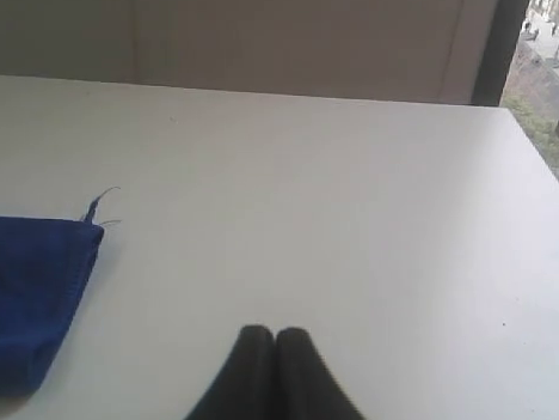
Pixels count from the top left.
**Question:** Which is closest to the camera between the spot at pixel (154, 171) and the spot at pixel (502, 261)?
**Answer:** The spot at pixel (502, 261)

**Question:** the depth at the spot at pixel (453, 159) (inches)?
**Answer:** 24.5 in

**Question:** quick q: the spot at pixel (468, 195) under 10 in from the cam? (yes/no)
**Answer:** No

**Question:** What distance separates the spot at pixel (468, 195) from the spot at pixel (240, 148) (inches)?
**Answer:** 9.2 in

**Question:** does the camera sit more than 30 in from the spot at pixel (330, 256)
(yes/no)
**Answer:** No

